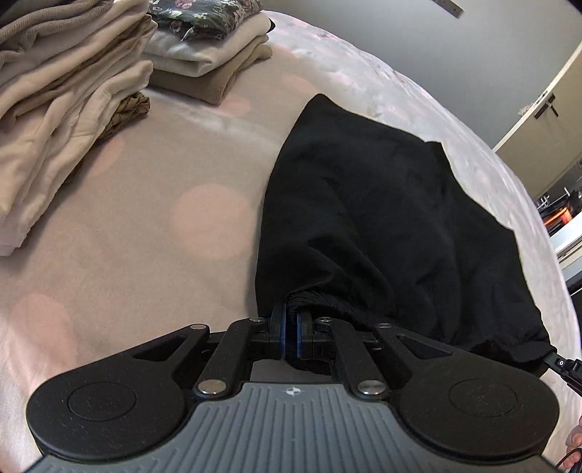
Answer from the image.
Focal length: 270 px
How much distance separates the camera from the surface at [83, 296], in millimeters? 140
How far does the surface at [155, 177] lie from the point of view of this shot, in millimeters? 211
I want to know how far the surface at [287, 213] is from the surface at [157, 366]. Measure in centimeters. 15.6
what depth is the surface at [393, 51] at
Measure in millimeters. 1337
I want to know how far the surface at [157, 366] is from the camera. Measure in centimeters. 6.4
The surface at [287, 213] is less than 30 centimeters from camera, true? Yes
